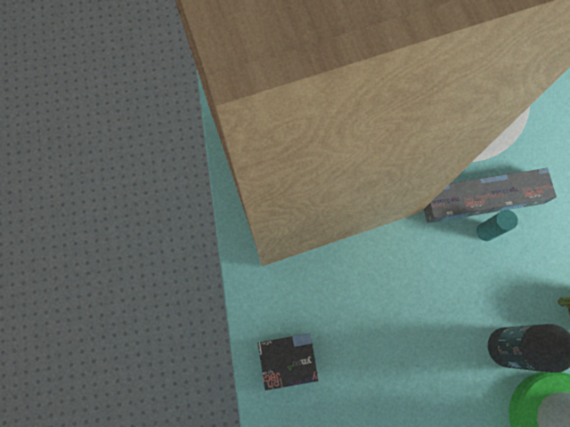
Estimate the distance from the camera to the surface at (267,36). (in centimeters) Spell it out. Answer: Twenty-eight centimetres
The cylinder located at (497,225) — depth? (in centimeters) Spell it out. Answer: Seventy-six centimetres
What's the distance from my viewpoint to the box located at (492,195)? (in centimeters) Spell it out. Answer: Eighty-one centimetres
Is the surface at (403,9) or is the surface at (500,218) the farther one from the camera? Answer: The surface at (500,218)
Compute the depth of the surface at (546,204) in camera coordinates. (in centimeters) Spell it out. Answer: Eighty-five centimetres
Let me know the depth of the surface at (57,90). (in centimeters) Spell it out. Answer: One hundred eighty-six centimetres
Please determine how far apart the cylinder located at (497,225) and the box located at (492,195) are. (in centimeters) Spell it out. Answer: Seven centimetres
